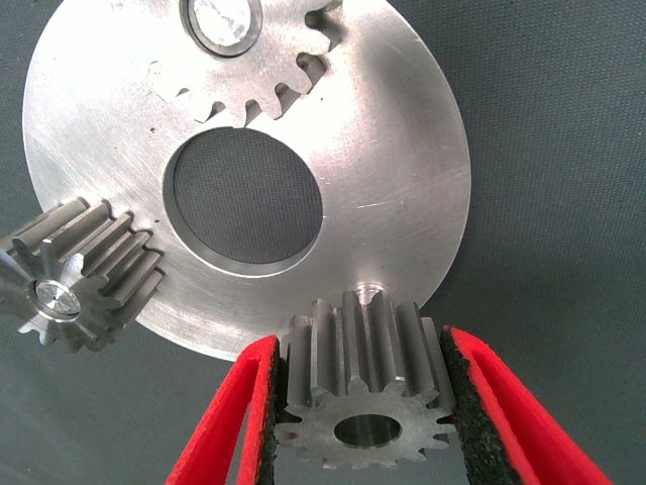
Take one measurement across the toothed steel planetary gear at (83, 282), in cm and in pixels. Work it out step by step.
Real size ≈ 3.6 cm
Opposite edges: (26, 225), (126, 324)
Size in pixels = √((126 − 26)² + (324 − 225)²) = 141 px
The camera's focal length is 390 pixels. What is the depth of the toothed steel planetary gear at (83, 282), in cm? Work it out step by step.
Distance from the camera = focal length × real size / size in pixels = 390 × 3.6 / 141 = 10.0 cm
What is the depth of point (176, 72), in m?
0.078
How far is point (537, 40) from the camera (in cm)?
9.3
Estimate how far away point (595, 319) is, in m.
0.138
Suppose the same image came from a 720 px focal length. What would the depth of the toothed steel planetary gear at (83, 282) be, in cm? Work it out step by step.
Distance from the camera = focal length × real size / size in pixels = 720 × 3.6 / 141 = 18.4 cm
